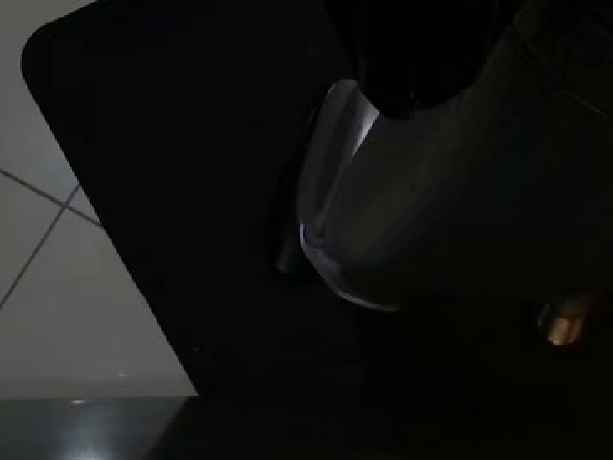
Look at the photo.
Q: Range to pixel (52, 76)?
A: The depth is 58.3 centimeters.
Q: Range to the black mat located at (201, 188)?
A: The depth is 59.1 centimeters.
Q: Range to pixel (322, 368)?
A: The depth is 59.0 centimeters.
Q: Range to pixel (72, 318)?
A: The depth is 57.8 centimeters.
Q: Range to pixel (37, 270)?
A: The depth is 57.7 centimeters.
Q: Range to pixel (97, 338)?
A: The depth is 57.8 centimeters.
